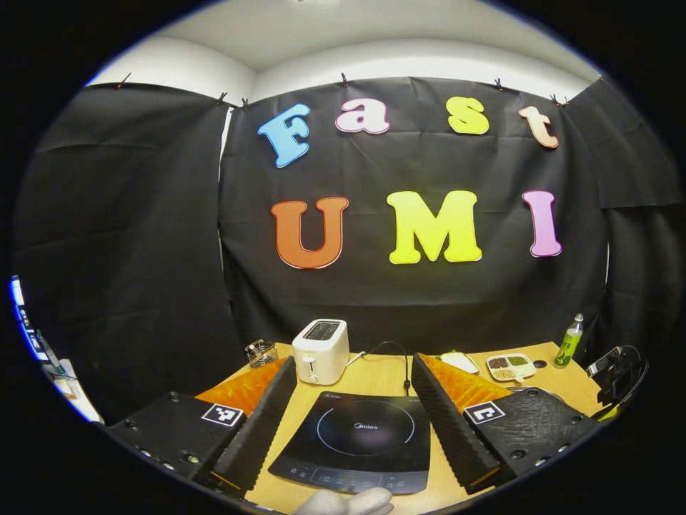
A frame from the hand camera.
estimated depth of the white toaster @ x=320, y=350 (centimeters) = 53
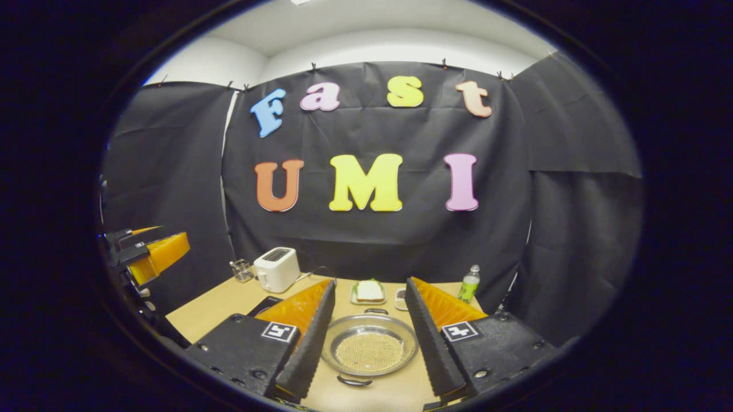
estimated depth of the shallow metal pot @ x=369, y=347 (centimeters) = 40
